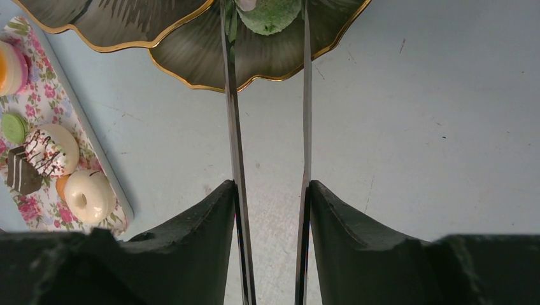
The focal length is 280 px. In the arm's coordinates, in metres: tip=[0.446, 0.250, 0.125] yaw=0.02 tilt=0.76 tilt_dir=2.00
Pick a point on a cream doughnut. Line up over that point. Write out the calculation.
Cream doughnut: pixel (51, 146)
Going straight down, the gripper lands at: (315, 149)
Gap right in the image ~ -0.315 m
Gap up in the image ~ -0.008 m
Image right, in the arm's axes = (cos(yaw), sin(yaw)) = (cos(0.02), sin(0.02)) = (1.000, 0.020)
Image up, in the arm's axes = (-sin(yaw), cos(yaw)) = (-0.020, 1.000)
Move = gap right * image right + gap up * image up = -0.315 * (1.000, 0.020) + (-0.008) * (-0.020, 1.000) = (-0.315, -0.014) m
New position = tip + move = (0.446, 0.250) + (-0.315, -0.014) = (0.131, 0.236) m
Length of the move = sqrt((-0.315)**2 + (-0.014)**2) = 0.315 m
Lined up before moving (within 0.02 m)? 0.315 >= 0.02, so no
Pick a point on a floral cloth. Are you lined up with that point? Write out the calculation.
Floral cloth: pixel (42, 104)
Going straight down, the gripper lands at: (315, 149)
Gap right in the image ~ -0.369 m
Gap up in the image ~ 0.042 m
Image right, in the arm's axes = (cos(yaw), sin(yaw)) = (cos(0.02), sin(0.02)) = (1.000, 0.020)
Image up, in the arm's axes = (-sin(yaw), cos(yaw)) = (-0.020, 1.000)
Move = gap right * image right + gap up * image up = -0.369 * (1.000, 0.020) + 0.042 * (-0.020, 1.000) = (-0.370, 0.035) m
New position = tip + move = (0.446, 0.250) + (-0.370, 0.035) = (0.076, 0.285) m
Length of the move = sqrt((-0.370)**2 + 0.035**2) = 0.372 m
Lined up (within 0.02 m)? 0.372 >= 0.02, so no
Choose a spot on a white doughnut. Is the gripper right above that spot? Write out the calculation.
White doughnut: pixel (90, 198)
Going straight down, the gripper lands at: (315, 149)
Gap right in the image ~ -0.265 m
Gap up in the image ~ -0.070 m
Image right, in the arm's axes = (cos(yaw), sin(yaw)) = (cos(0.02), sin(0.02)) = (1.000, 0.020)
Image up, in the arm's axes = (-sin(yaw), cos(yaw)) = (-0.020, 1.000)
Move = gap right * image right + gap up * image up = -0.265 * (1.000, 0.020) + (-0.070) * (-0.020, 1.000) = (-0.264, -0.075) m
New position = tip + move = (0.446, 0.250) + (-0.264, -0.075) = (0.182, 0.175) m
Length of the move = sqrt((-0.264)**2 + (-0.075)**2) = 0.274 m
Lined up (within 0.02 m)? 0.274 >= 0.02, so no
